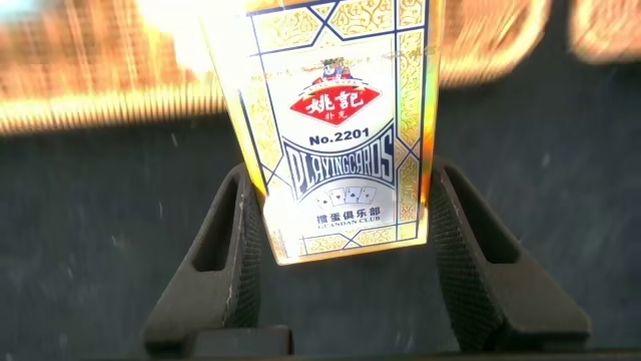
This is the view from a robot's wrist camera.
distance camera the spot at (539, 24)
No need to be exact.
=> 16 cm.
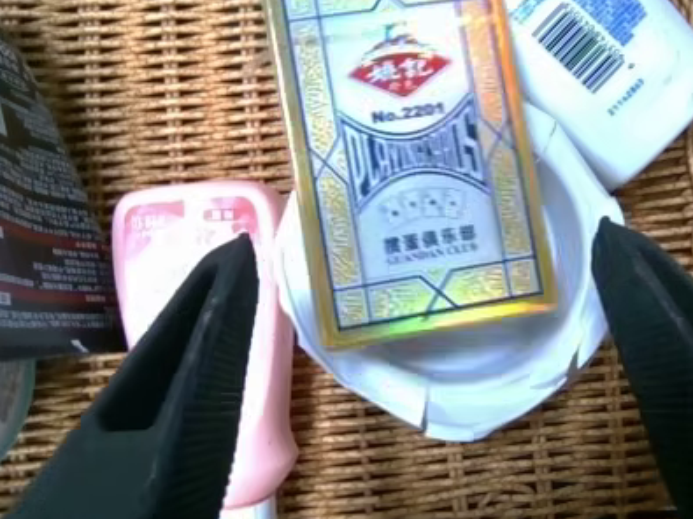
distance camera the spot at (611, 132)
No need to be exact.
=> 16 cm.
